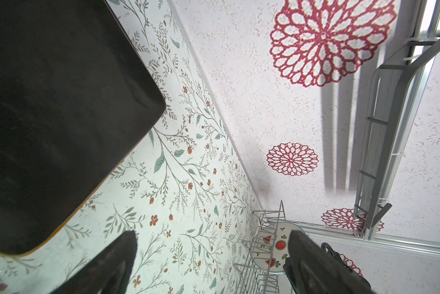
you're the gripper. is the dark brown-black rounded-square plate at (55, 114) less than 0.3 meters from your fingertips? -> Yes.
